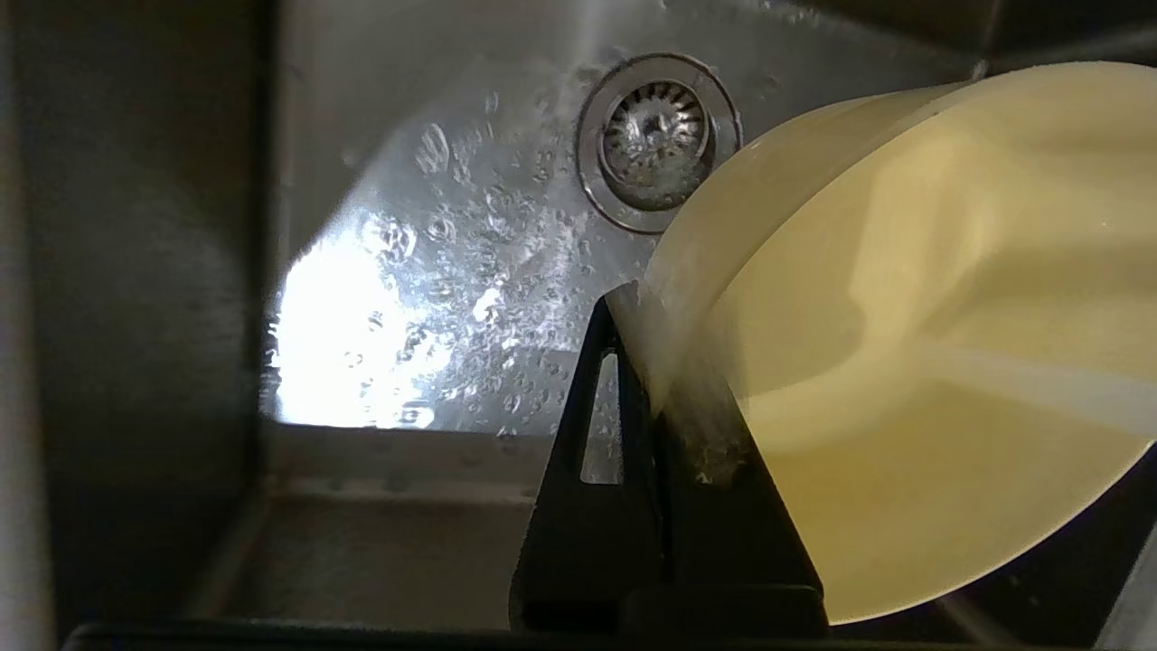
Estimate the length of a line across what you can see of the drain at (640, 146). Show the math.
True span: about 12.0 cm
Opposite edges: (591, 201), (708, 72)
Span in the image = sqrt((708 - 591)^2 + (201 - 72)^2) = 174 px
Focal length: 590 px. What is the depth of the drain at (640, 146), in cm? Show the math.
Depth = focal length * true span / span in the image = 590 * 12.0 / 174 = 40.7 cm
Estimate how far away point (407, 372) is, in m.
0.399
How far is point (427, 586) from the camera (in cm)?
35.3
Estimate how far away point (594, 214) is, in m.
0.411
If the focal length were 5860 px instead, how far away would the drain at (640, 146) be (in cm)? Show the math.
Depth = focal length * true span / span in the image = 5860 * 12.0 / 174 = 404.1 cm
